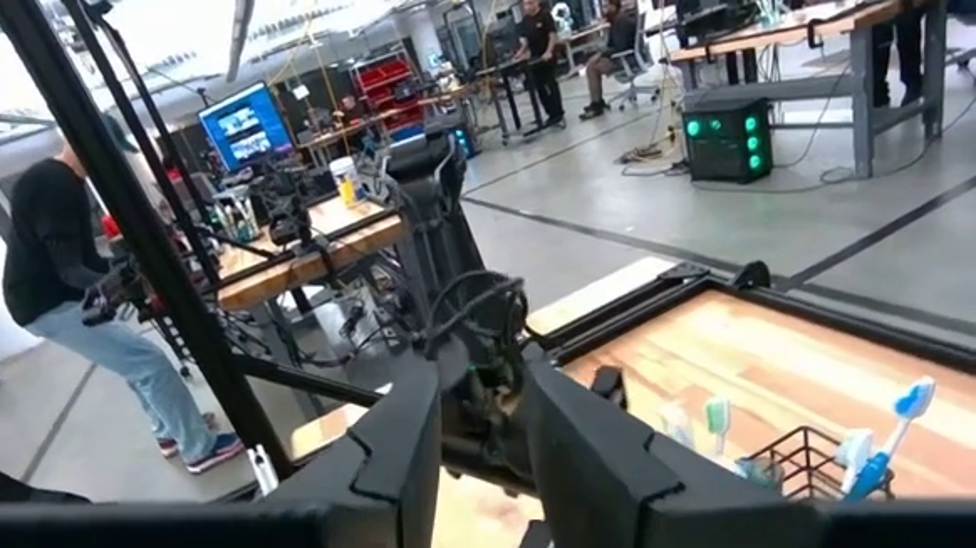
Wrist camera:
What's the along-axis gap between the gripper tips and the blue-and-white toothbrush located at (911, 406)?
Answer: 0.230 m.
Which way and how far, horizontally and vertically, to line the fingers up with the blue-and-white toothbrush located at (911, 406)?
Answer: Right: 0.321 m, then down: 0.151 m.
